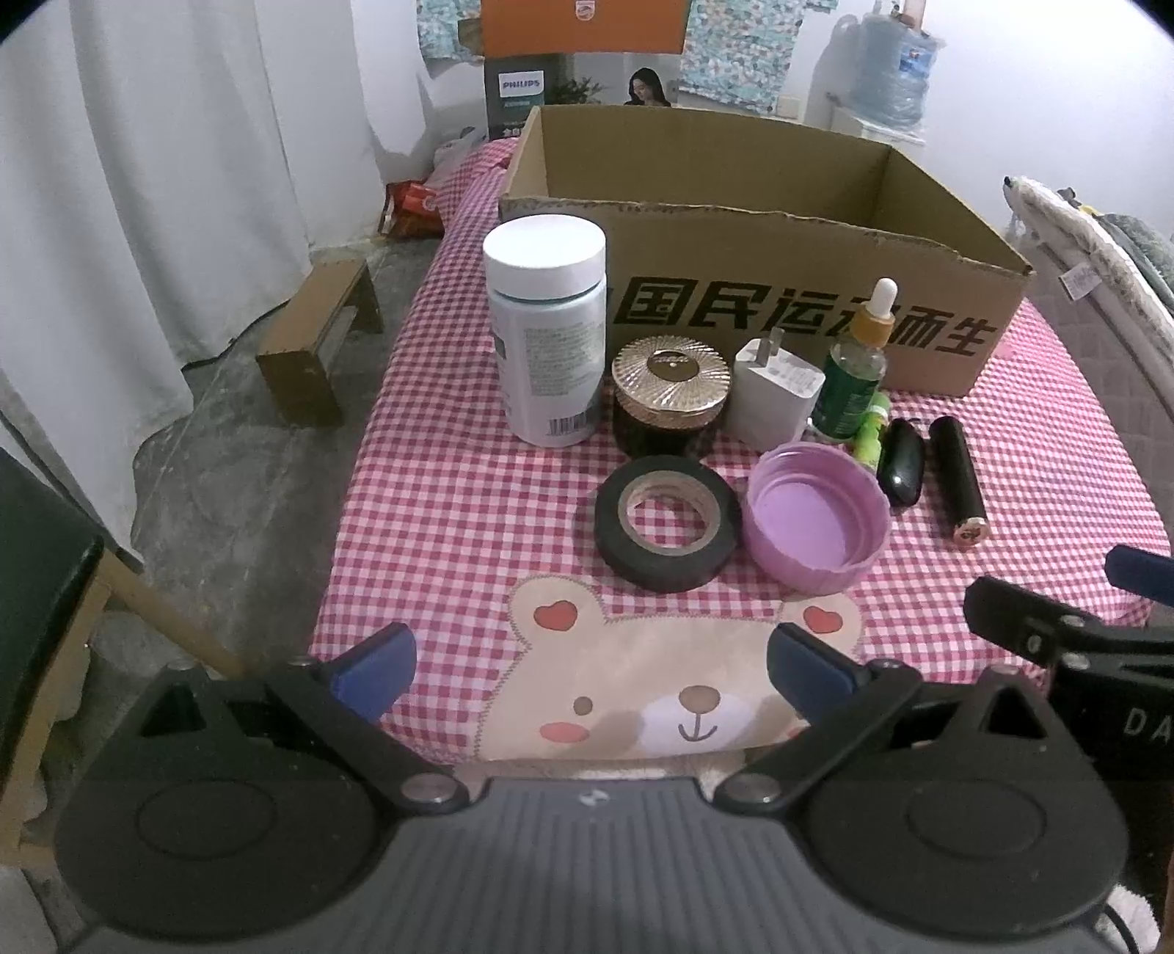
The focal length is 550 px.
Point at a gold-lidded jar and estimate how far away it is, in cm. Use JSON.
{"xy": [670, 379], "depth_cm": 25.4}
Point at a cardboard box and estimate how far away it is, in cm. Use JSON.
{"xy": [743, 227], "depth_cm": 23.1}
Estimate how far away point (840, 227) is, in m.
0.226
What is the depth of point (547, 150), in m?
0.381
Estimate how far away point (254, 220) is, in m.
1.019
